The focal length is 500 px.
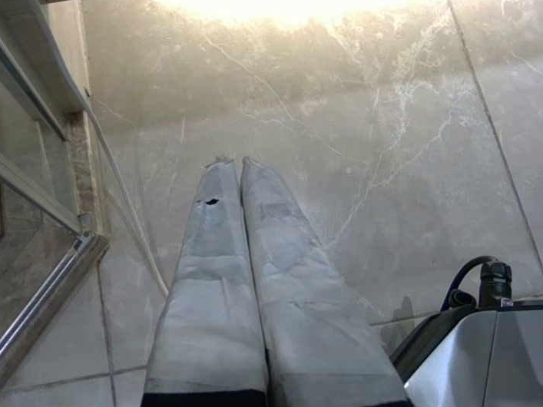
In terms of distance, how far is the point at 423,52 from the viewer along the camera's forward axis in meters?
0.721

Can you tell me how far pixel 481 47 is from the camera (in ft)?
2.424

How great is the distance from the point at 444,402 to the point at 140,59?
0.519m

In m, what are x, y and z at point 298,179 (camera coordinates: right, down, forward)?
(0.027, -0.030, 0.638)

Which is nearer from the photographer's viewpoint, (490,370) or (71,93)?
(490,370)

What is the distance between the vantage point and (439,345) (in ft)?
1.248

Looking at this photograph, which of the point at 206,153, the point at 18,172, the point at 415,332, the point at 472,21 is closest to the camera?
the point at 18,172

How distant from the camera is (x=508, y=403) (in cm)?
37.9

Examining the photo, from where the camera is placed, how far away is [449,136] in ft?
2.260

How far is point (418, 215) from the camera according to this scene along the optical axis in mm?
650

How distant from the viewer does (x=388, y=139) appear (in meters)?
0.674

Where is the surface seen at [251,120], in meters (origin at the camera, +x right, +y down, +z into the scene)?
(-0.031, -0.107, 0.648)

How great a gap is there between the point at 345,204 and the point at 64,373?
15.10 inches

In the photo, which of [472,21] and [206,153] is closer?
[206,153]

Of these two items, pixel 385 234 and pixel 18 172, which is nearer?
pixel 18 172

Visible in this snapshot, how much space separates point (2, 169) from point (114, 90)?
33.0 cm

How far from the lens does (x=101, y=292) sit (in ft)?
1.801

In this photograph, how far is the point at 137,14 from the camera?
25.93 inches

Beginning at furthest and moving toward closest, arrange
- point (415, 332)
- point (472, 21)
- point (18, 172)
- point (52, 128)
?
point (472, 21) > point (52, 128) > point (415, 332) > point (18, 172)

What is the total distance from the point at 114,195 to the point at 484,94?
19.99 inches

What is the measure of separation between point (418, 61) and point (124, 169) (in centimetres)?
42.3

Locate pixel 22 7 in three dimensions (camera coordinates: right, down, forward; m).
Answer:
(-0.208, -0.164, 0.384)

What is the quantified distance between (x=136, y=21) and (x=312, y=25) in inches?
9.54
